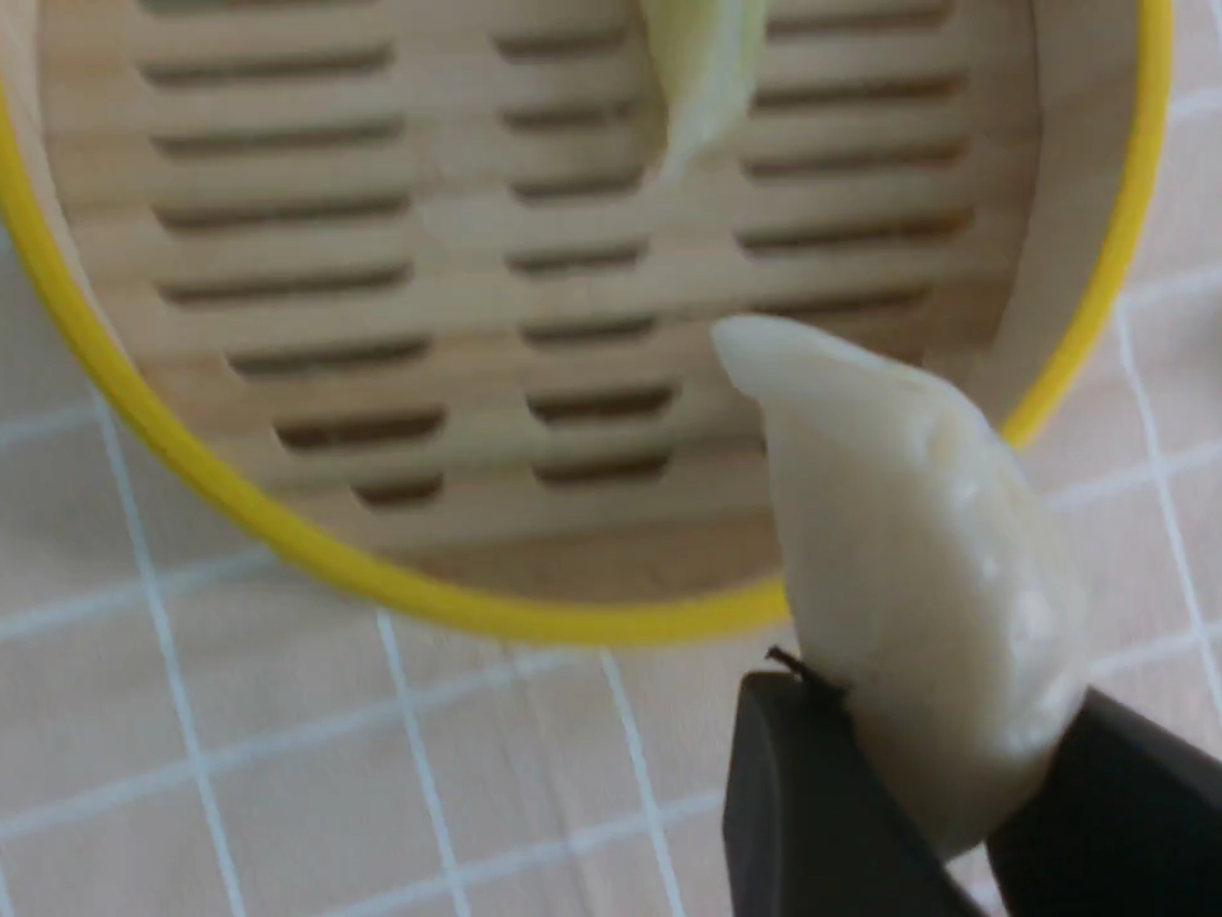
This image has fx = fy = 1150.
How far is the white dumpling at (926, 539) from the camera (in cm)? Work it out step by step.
Actual span: about 2.4 cm
Edge pixels: (792, 614), (1026, 484)
Span in the image = sqrt((1026 - 792)^2 + (614 - 484)^2) = 268 px
Depth = focal length * actual span / span in the image = 1150 * 2.4 / 268 = 10.3 cm
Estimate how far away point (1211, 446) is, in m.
0.303
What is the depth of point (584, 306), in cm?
24.4
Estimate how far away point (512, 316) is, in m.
0.243
